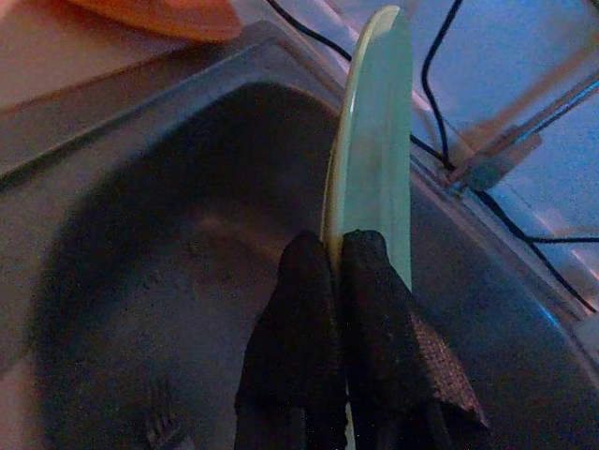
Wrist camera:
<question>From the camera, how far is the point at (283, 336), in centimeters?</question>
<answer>That's 6.5 centimeters.</answer>
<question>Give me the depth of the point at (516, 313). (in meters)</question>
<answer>The depth is 0.401 meters.</answer>
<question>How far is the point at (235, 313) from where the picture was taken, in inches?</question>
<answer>Estimated at 13.9 inches.</answer>
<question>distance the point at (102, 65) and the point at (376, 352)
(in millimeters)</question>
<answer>Around 175 millimeters, point to point.</answer>
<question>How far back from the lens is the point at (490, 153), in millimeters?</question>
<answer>Maybe 361 millimeters.</answer>
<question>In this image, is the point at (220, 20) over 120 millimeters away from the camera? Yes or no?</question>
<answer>yes</answer>
